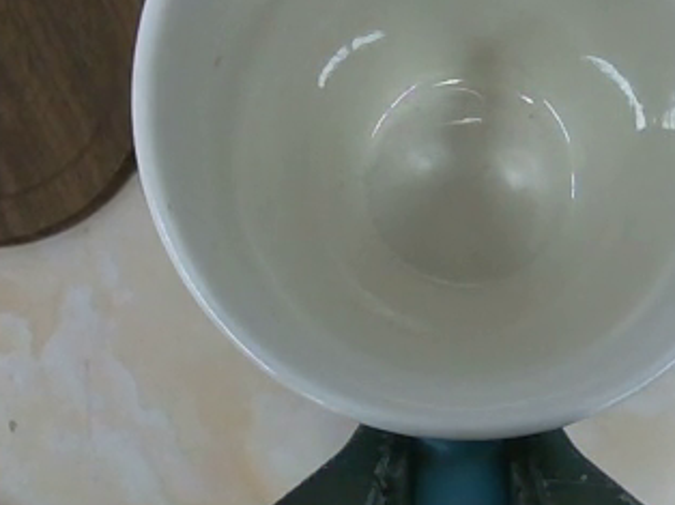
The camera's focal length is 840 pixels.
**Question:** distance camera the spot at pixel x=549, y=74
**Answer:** 0.130 meters

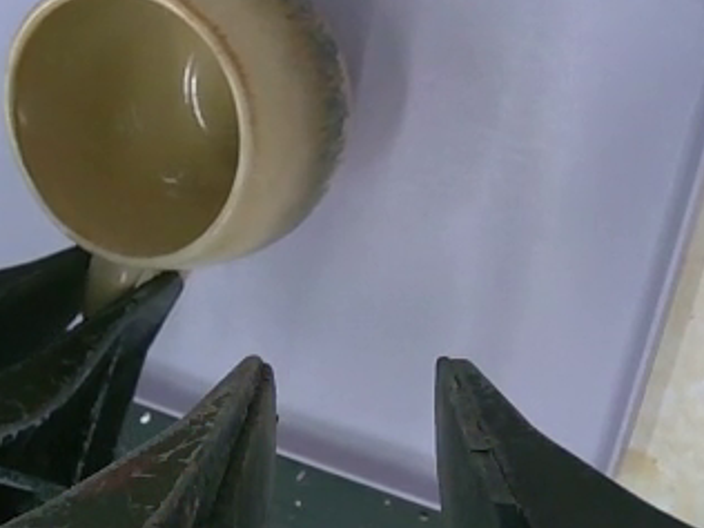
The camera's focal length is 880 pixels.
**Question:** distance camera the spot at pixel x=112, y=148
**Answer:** 0.303 meters

